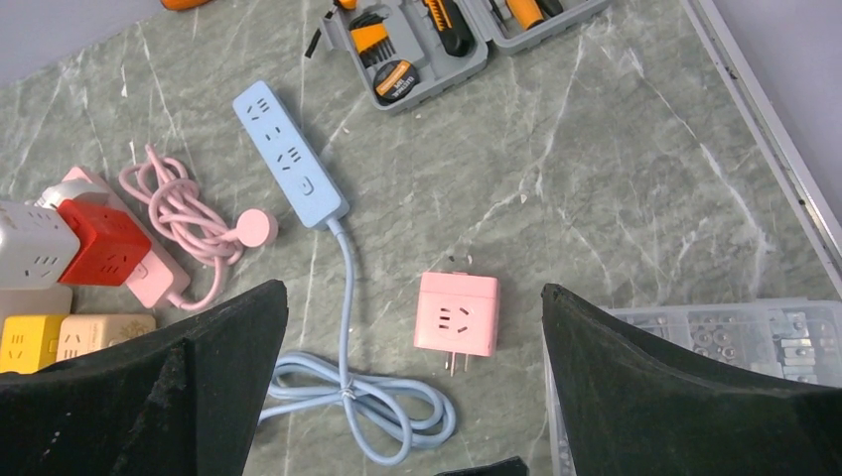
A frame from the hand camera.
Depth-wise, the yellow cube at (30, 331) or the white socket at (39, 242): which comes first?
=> The white socket
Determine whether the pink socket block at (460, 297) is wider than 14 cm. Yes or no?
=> No
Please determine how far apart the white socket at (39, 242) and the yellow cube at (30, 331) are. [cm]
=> 12.0 cm
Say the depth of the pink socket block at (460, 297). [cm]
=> 32.8 cm
